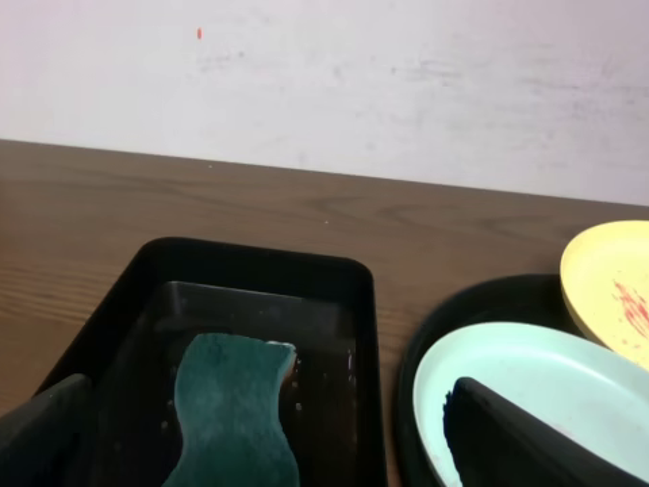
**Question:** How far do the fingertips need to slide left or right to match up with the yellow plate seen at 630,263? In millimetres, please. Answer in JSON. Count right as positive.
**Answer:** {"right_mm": 311}

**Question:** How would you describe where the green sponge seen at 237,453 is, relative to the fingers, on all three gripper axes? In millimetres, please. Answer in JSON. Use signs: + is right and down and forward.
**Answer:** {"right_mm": -17, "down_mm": 121, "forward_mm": 82}

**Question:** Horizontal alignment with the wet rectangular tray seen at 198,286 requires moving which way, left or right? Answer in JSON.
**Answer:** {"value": "left"}

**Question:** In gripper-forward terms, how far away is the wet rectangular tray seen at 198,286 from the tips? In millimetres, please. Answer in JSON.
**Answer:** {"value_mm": 254}

